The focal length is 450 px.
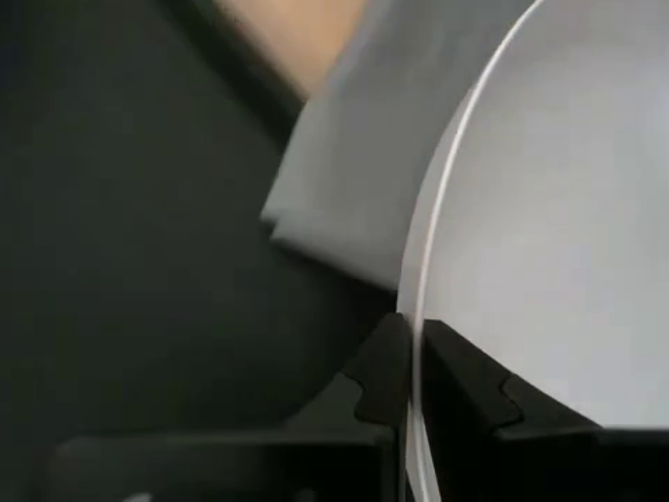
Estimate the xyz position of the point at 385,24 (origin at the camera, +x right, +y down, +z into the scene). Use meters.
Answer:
(0.033, -0.143, 0.284)

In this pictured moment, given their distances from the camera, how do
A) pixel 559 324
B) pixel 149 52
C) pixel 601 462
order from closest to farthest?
pixel 601 462 < pixel 559 324 < pixel 149 52

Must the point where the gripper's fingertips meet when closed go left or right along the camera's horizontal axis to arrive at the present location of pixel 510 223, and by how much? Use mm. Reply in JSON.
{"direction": "right", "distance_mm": 39}

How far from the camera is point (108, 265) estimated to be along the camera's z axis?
0.796ft

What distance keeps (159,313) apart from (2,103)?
0.150m

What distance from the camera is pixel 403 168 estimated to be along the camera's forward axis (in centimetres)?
23.9

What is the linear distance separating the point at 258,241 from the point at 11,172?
0.444 feet

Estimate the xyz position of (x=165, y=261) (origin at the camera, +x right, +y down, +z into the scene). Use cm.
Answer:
(-8.8, 0.6, 24.5)

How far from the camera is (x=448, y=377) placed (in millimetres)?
73

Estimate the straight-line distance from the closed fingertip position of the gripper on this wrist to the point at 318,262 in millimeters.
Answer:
145

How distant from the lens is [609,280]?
0.536ft

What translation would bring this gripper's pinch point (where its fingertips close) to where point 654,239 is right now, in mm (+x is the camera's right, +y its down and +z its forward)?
(111, -25, 64)

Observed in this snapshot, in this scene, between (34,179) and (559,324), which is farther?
(34,179)

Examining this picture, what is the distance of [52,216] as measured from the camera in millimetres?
248

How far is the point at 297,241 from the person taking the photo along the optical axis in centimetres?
23.4

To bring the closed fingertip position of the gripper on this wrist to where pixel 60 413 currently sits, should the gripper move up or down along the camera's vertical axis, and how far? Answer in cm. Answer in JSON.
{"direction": "down", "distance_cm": 5.7}

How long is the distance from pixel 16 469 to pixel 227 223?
14.9 cm

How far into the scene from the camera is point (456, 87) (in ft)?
0.875

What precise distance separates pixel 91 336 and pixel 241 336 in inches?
2.88

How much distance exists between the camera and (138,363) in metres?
0.231

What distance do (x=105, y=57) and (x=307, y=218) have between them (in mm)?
161

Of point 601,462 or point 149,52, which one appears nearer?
point 601,462

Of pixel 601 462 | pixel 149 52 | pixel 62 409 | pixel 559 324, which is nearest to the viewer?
pixel 601 462

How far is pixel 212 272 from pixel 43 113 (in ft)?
0.435

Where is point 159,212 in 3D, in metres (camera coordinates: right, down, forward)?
(-0.094, -0.021, 0.252)

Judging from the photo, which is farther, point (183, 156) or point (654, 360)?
point (183, 156)

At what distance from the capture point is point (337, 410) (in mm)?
62
